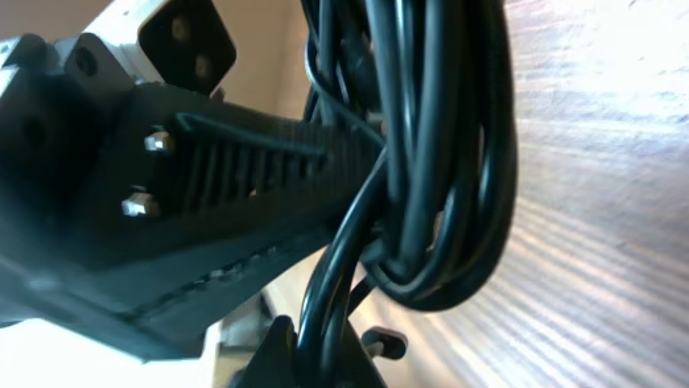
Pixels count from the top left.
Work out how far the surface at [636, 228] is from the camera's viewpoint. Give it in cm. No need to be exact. 18
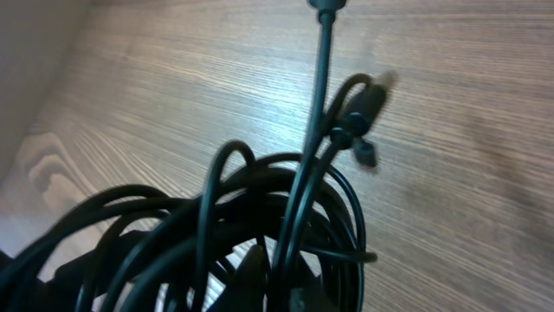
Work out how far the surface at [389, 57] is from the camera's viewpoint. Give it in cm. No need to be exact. 23
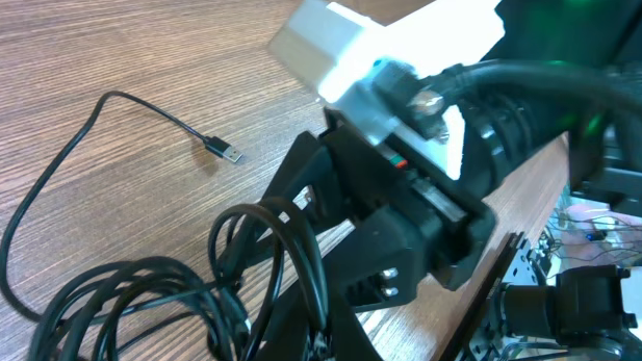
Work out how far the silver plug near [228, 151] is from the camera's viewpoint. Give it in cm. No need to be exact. 30
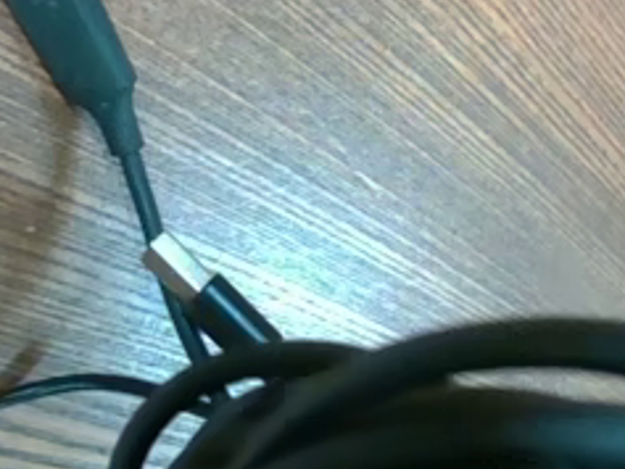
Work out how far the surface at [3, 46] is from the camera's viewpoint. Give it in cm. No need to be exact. 16
